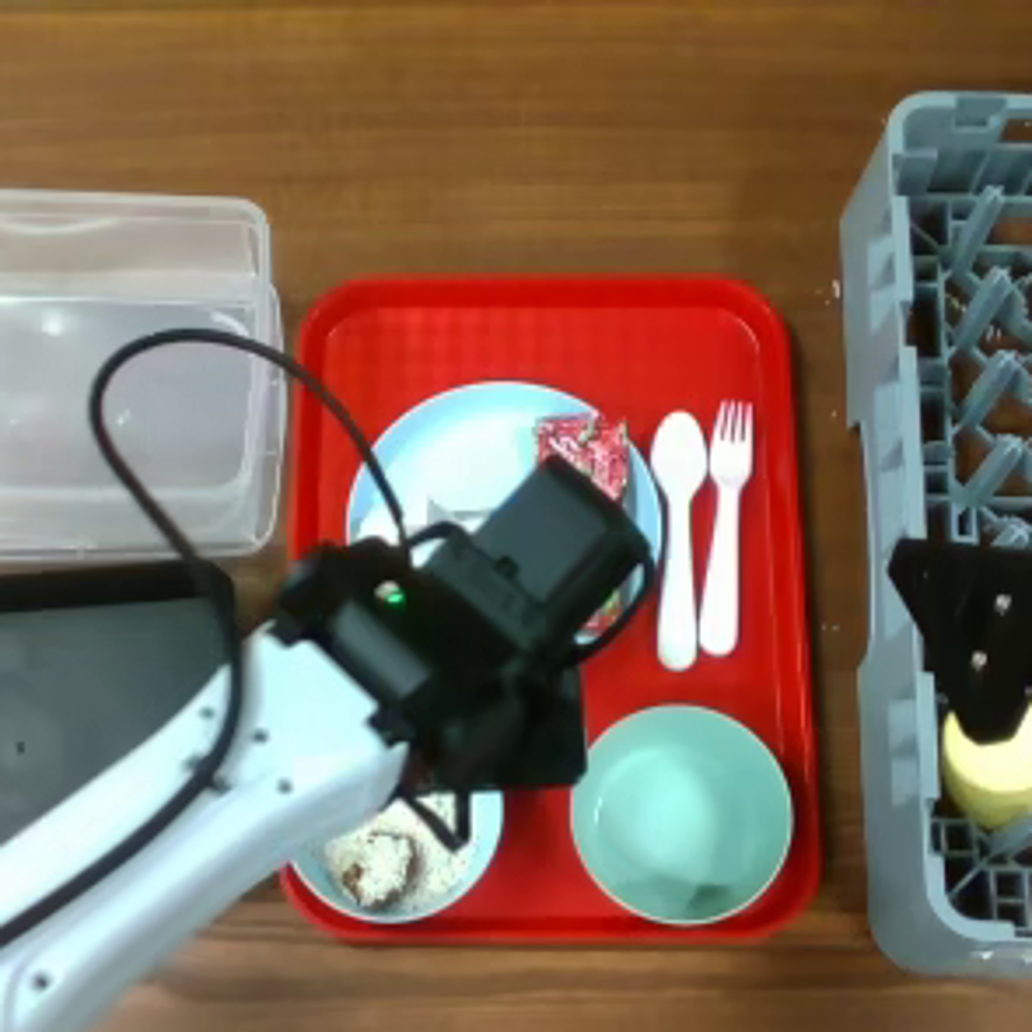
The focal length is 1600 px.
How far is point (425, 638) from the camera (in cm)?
52.2
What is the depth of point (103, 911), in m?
0.45
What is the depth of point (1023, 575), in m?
0.50
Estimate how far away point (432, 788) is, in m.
0.70
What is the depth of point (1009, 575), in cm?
50.6
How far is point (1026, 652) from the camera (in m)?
0.50
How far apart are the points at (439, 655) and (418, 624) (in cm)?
1.3
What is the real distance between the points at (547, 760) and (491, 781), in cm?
2.6
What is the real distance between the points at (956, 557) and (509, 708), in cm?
15.9
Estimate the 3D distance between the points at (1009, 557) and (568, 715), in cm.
23.6
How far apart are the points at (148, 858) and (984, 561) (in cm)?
28.0
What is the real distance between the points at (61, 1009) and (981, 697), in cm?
29.7
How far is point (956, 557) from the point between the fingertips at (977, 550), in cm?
6.3
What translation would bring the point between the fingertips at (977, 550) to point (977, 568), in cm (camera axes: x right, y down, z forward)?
-2.2, 0.9, -7.0
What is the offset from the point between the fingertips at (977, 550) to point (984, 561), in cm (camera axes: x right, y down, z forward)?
-2.0, 0.7, -7.4
